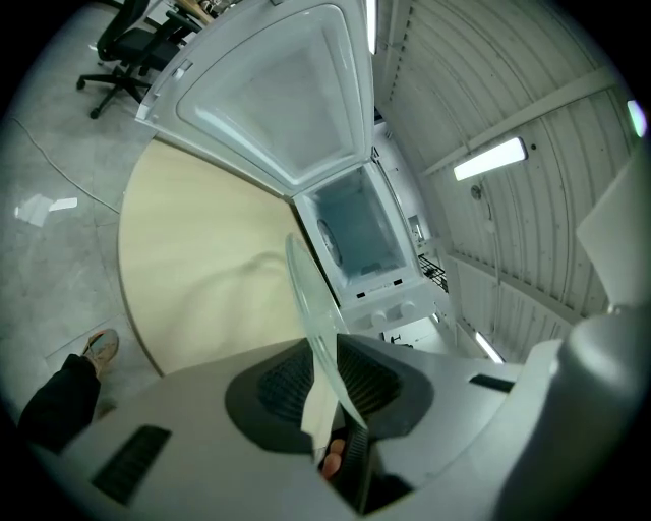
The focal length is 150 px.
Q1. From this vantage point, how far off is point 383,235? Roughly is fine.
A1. 23 inches

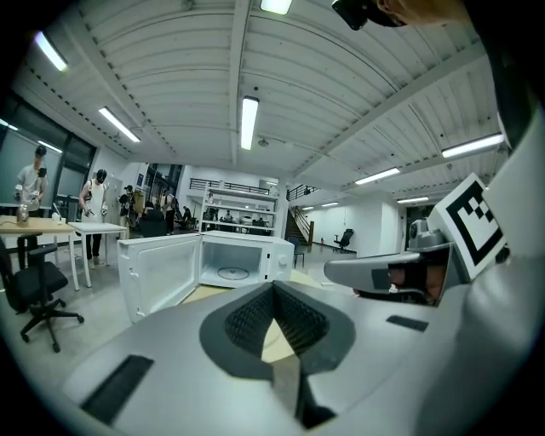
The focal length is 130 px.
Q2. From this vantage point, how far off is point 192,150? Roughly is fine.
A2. 118 inches

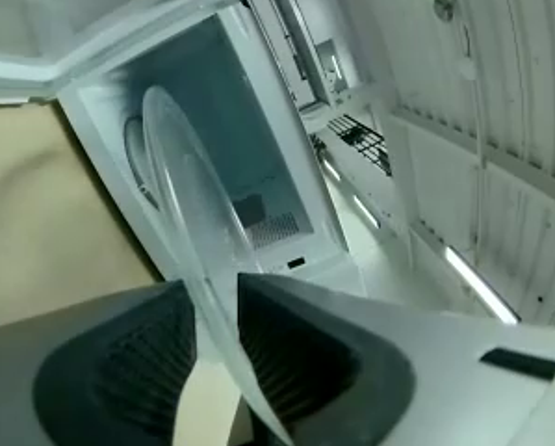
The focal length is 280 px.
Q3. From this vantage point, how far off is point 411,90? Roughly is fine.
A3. 123 inches

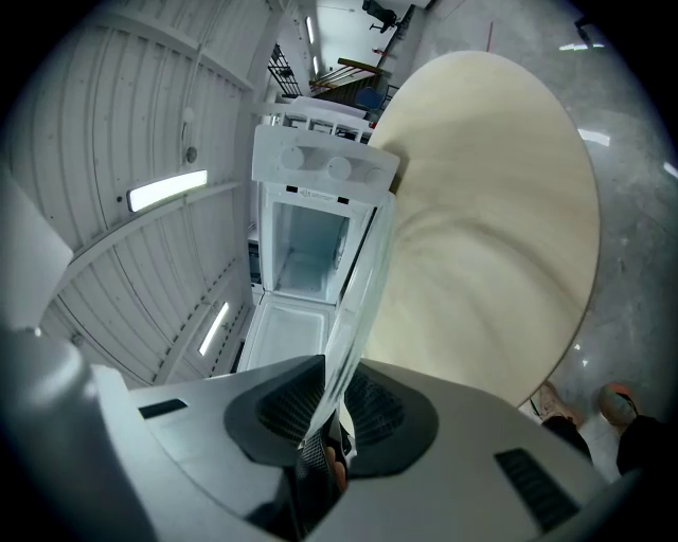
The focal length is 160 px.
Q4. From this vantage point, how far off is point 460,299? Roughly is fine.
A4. 5 inches

